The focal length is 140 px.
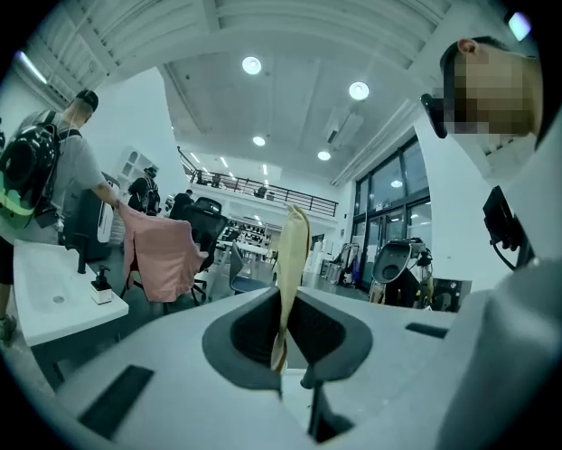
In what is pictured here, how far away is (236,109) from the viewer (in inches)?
169.26

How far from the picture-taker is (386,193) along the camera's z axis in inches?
143.41

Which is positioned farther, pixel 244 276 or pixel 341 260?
pixel 341 260

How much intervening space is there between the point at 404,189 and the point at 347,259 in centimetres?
286.7

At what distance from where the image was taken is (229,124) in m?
5.021

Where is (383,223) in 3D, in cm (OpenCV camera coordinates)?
(303.4, -2.4, 349.0)

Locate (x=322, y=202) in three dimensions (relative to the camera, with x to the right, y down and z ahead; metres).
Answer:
(1.993, -1.071, 6.390)

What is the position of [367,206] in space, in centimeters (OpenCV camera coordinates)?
(313.6, -66.0, 445.4)

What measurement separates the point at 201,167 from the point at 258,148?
410.8 centimetres

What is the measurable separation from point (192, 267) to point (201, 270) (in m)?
0.497

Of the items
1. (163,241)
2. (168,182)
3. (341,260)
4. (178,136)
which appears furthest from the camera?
(178,136)

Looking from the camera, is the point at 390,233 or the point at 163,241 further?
the point at 390,233

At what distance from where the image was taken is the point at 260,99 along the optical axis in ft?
12.547

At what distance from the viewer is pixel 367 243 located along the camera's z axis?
4.124 m

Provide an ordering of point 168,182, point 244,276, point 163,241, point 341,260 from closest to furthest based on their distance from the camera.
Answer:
point 163,241 < point 244,276 < point 168,182 < point 341,260

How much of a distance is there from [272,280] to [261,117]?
232.05 inches

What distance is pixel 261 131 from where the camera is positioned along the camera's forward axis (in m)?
5.293

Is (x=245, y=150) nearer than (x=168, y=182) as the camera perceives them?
No

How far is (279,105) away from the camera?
3975mm

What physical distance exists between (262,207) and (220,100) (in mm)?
4808

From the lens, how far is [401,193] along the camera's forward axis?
2974 mm

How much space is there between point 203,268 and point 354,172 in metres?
6.066

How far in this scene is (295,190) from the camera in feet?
21.185
